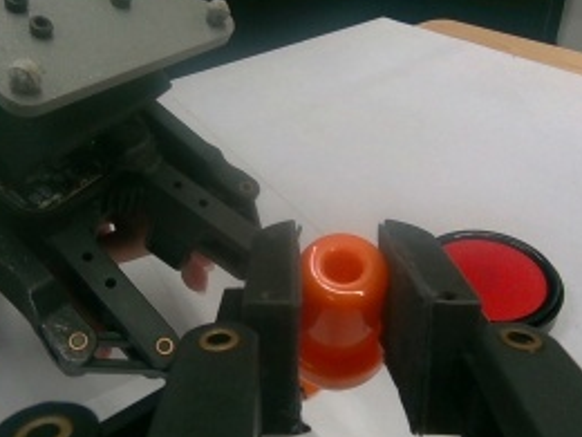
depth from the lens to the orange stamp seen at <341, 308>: 9.2 centimeters
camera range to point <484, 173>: 31.4 centimeters
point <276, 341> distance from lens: 7.4 centimeters
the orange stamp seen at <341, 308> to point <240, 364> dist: 3.3 centimeters
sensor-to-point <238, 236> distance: 15.5 centimeters
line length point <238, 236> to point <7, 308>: 17.9 centimeters
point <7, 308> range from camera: 26.2 centimeters
